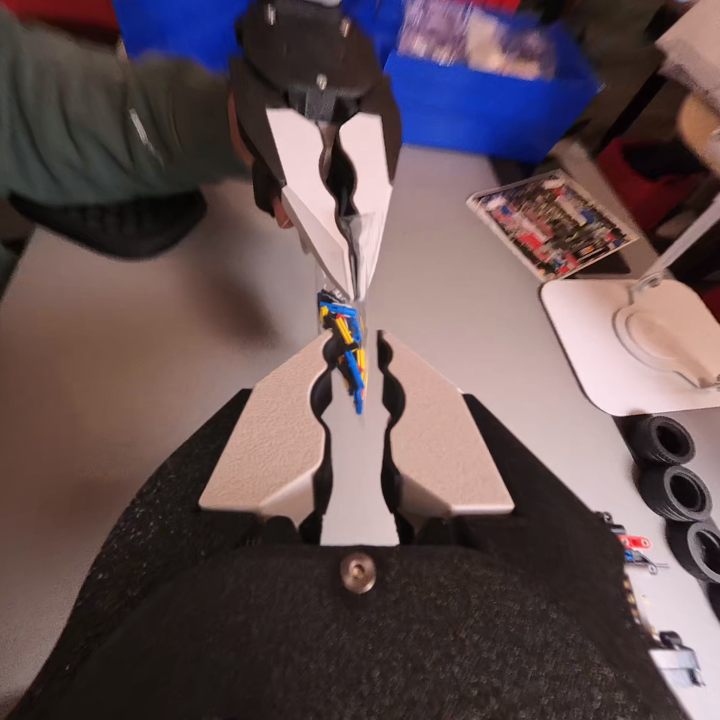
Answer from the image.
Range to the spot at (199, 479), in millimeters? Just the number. 68
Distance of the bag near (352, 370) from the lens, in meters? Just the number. 0.177
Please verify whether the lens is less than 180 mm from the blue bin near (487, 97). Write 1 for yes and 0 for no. 0
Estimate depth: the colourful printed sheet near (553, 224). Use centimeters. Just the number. 42.2
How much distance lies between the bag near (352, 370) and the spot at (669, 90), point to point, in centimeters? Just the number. 436.1
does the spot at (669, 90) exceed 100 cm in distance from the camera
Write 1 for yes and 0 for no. 1
